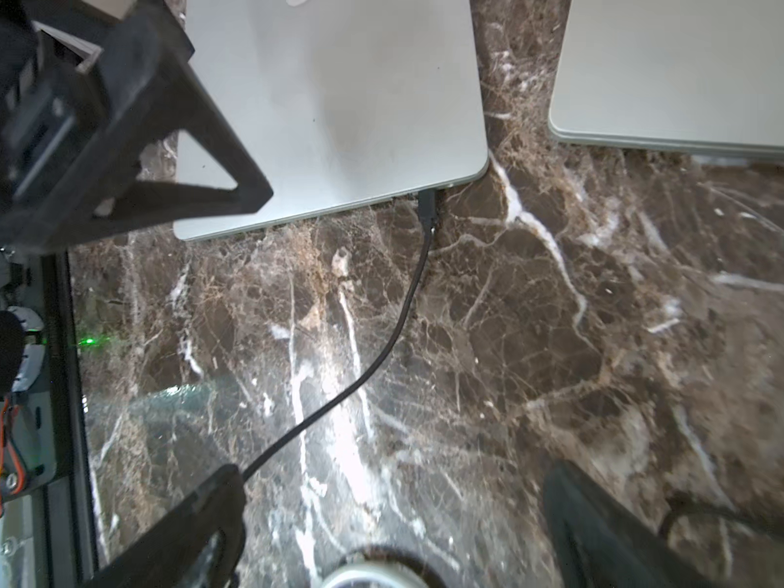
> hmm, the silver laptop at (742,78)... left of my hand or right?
right
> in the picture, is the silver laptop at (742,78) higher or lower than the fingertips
higher
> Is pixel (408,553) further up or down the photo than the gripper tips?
down
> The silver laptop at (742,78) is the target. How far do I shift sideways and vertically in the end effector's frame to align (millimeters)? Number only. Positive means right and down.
146, -101
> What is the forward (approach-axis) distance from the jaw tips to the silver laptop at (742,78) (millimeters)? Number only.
101
